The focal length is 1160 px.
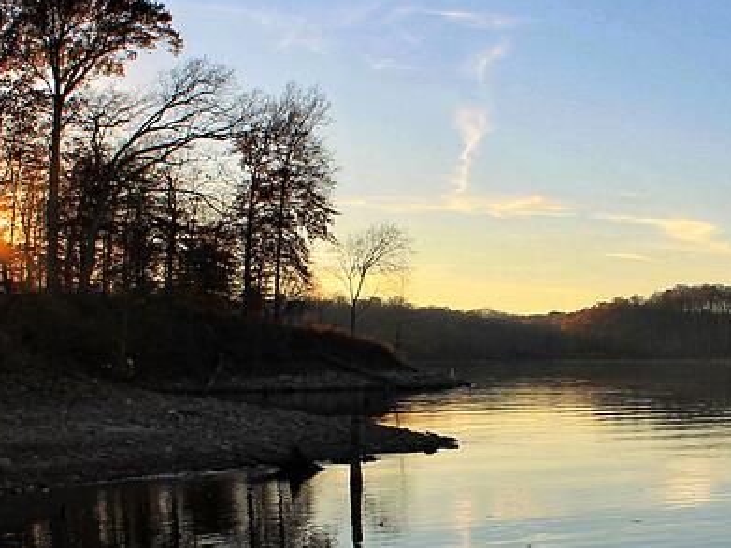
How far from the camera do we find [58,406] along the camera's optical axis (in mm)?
40039

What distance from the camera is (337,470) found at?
38.2m

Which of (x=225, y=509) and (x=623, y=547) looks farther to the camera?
(x=225, y=509)

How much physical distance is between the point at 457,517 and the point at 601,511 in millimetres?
3492

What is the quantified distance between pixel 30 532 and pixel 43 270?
44.2 metres

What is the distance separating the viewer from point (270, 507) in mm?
29345

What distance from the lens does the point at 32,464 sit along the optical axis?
114 ft

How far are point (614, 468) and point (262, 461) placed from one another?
462 inches

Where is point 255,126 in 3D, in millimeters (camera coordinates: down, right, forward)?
(-7670, -5627, 63776)

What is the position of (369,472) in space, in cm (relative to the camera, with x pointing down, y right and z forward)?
(639, 13, 3740)

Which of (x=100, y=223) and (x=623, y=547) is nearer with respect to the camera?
(x=623, y=547)

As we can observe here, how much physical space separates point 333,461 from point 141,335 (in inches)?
1222

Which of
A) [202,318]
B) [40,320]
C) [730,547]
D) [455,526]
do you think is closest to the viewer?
[730,547]

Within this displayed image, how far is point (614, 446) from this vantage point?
44945 millimetres

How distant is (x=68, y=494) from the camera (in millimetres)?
32433

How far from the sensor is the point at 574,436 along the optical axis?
50.1m

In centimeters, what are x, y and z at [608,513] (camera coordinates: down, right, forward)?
(566, 572, 2672)

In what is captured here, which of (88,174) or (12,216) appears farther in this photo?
(12,216)

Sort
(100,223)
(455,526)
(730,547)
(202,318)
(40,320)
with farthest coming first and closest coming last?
1. (202,318)
2. (100,223)
3. (40,320)
4. (455,526)
5. (730,547)

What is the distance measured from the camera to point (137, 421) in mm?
40362

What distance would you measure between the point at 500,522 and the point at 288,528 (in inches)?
185

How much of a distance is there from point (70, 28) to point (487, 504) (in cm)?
3689

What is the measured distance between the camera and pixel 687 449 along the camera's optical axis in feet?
138
